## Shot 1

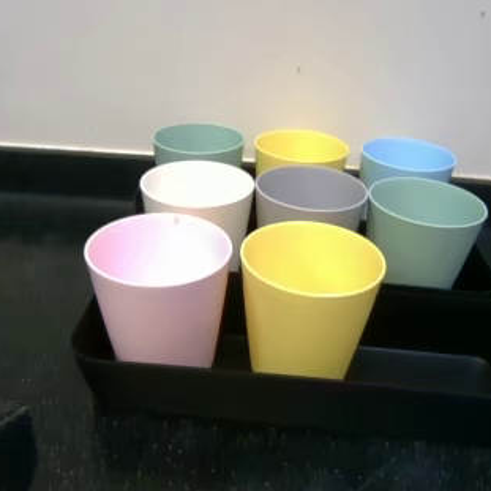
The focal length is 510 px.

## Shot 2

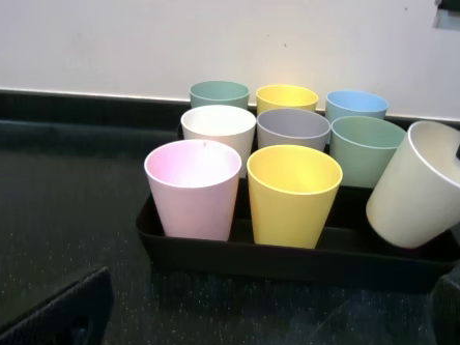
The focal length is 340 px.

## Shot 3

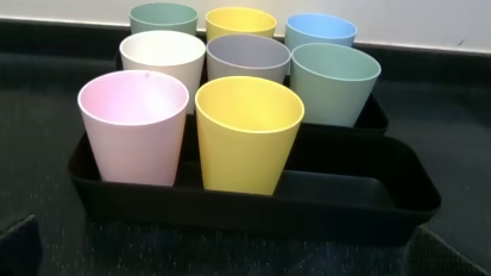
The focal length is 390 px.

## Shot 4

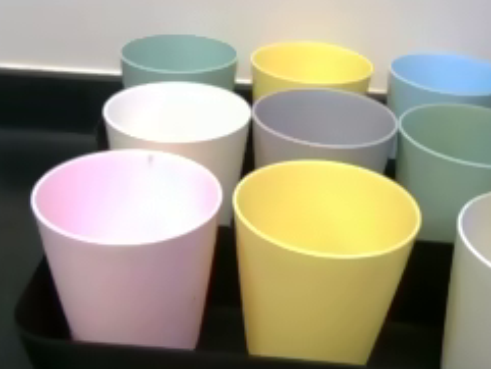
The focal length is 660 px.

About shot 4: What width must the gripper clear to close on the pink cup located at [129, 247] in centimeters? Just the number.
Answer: 6.6
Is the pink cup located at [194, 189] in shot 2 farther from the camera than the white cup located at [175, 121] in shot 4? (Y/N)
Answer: N
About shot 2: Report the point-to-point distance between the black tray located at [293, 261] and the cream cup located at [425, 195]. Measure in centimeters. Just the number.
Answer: 10.9
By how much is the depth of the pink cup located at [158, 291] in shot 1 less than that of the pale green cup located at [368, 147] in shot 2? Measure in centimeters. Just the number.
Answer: 6.8
